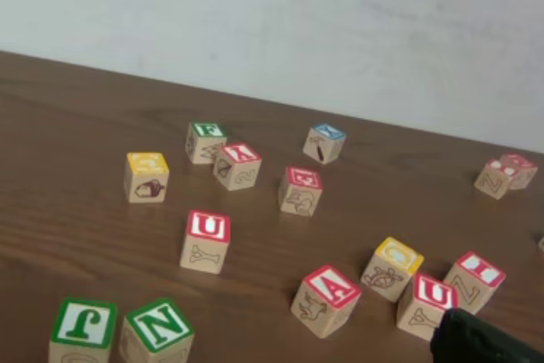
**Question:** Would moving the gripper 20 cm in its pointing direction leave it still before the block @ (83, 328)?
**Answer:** no

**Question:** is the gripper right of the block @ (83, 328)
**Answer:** yes

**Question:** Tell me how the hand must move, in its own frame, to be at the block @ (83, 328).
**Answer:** left: 6.3 cm; down: 11.1 cm; forward: 11.4 cm

